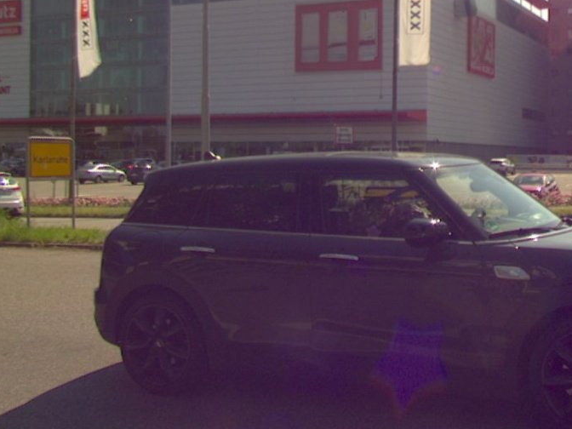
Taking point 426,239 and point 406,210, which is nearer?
point 426,239

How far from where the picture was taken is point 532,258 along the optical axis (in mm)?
4209

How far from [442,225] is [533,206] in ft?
3.19

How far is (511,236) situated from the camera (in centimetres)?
452

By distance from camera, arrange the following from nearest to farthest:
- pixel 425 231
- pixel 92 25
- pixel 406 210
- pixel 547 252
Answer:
pixel 547 252
pixel 425 231
pixel 406 210
pixel 92 25

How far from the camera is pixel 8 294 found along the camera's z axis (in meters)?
10.0

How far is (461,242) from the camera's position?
4523mm

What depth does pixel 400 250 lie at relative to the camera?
182 inches

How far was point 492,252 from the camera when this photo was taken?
14.4ft

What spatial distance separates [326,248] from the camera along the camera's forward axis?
483 centimetres

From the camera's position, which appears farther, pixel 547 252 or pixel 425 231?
pixel 425 231

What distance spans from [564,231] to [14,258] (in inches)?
428

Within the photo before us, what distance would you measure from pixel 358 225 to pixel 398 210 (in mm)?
249

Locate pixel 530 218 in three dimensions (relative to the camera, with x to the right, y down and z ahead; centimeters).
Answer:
(167, 3, 560)

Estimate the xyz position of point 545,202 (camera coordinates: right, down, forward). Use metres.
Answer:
(1.79, -0.08, 5.66)

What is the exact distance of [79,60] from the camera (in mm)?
38728

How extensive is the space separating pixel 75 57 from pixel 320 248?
35991 mm

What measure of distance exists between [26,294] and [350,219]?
6.24 metres

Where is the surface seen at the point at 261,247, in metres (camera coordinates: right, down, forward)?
(-0.13, 0.18, 5.09)

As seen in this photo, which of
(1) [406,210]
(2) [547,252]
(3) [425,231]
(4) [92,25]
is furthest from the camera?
(4) [92,25]

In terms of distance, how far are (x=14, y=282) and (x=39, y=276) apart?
339 millimetres

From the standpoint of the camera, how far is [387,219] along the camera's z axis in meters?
4.96
